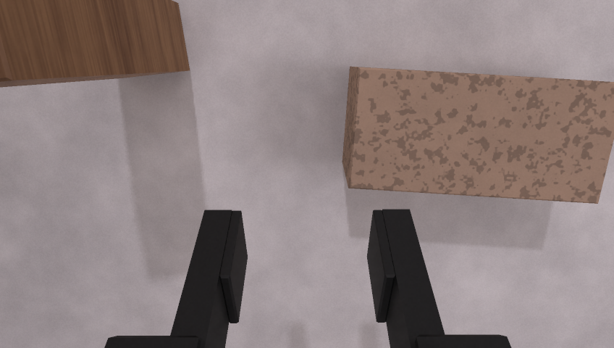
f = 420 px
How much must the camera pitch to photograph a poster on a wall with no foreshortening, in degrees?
75 deg.
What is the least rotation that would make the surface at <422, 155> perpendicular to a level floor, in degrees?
90 deg.
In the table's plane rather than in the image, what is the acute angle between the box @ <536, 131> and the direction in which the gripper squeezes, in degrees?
3 deg.
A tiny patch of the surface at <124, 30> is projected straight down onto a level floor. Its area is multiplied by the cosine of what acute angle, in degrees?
90 deg.
